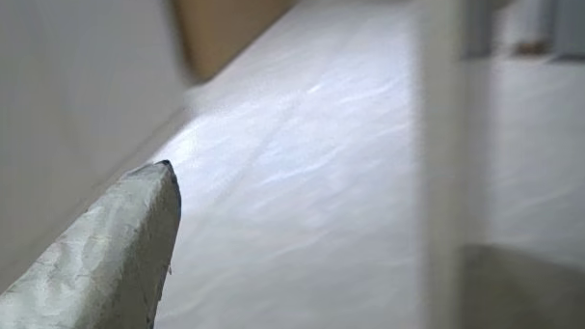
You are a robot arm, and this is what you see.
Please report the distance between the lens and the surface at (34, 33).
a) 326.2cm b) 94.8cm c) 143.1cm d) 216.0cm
c) 143.1cm

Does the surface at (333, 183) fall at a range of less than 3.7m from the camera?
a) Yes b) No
a) Yes

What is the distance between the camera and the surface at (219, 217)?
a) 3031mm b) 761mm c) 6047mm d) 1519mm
d) 1519mm

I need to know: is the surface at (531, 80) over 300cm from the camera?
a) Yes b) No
b) No

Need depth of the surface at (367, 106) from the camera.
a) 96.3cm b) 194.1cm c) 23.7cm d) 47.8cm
b) 194.1cm

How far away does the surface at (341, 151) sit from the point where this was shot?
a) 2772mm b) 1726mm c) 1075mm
b) 1726mm

